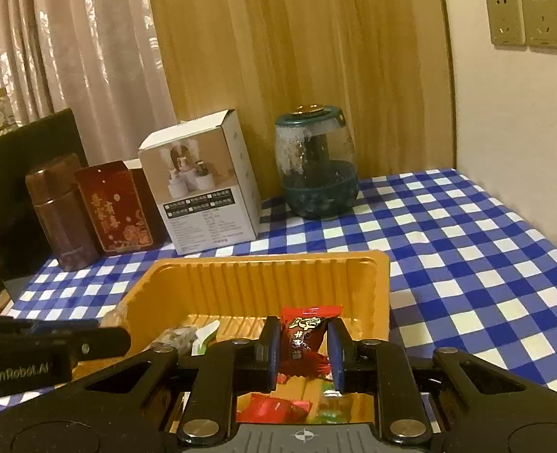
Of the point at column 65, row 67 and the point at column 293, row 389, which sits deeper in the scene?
point at column 65, row 67
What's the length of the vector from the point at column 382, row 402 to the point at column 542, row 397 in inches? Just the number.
1.4
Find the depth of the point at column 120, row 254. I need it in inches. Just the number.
23.1
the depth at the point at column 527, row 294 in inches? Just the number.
12.0
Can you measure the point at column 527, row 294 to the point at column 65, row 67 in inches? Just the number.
69.1
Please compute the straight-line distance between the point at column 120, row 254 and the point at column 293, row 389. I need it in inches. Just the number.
17.0
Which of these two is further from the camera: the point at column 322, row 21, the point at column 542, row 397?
point at column 322, row 21
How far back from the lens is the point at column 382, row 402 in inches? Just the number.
2.5
